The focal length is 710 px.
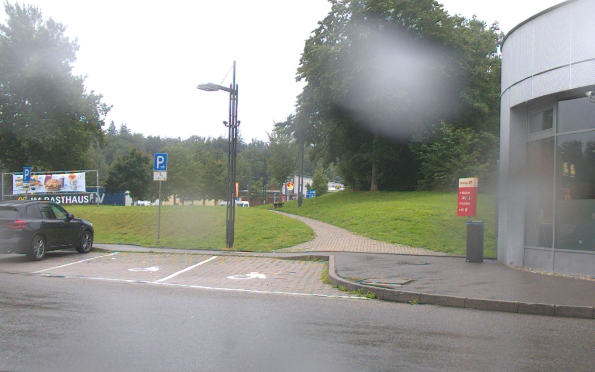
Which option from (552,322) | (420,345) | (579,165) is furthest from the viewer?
(579,165)

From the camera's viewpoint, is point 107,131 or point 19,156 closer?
point 107,131

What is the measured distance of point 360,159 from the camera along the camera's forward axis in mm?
49314

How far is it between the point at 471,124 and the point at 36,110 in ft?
100

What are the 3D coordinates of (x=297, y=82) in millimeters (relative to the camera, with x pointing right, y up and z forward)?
(-25, 6453, 46294)

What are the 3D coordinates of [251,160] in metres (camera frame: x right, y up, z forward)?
(-4.95, 2.61, 75.49)

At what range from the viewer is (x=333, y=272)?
14403 millimetres

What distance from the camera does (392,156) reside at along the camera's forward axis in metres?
45.7

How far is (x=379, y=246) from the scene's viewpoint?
21729 mm

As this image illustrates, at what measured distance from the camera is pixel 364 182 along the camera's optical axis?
50558mm

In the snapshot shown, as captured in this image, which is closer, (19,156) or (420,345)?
(420,345)

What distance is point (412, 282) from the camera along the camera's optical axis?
1275 cm

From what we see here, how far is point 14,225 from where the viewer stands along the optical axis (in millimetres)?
19321

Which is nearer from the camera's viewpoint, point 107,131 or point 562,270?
point 562,270

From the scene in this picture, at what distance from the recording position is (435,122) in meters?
44.1

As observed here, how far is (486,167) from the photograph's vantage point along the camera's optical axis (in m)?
41.9

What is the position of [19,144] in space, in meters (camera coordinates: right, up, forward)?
(-23.77, 3.41, 60.16)

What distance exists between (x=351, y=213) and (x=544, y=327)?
25.4 meters

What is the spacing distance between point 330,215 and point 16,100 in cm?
2877

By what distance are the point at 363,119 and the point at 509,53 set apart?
27.6 metres

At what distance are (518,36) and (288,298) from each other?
29.3ft

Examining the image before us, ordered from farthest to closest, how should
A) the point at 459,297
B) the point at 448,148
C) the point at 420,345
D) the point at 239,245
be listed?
the point at 448,148
the point at 239,245
the point at 459,297
the point at 420,345

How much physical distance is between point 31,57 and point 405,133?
2851 cm
